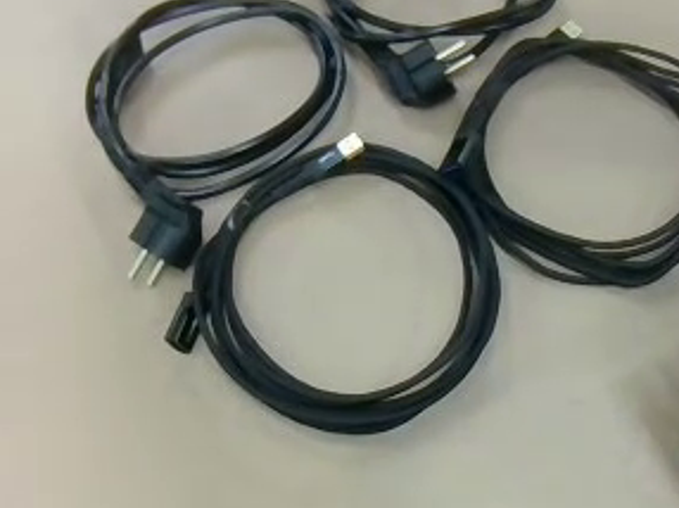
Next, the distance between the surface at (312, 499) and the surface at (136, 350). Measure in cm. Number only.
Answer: 13.1
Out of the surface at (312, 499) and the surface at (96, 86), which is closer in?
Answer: surface at (312, 499)
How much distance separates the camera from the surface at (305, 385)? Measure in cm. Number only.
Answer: 42.7
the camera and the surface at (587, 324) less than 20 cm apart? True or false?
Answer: false
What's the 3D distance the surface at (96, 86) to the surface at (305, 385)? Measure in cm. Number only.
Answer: 25.0
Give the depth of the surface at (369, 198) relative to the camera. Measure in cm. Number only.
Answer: 49.4
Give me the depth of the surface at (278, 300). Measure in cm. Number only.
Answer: 46.7
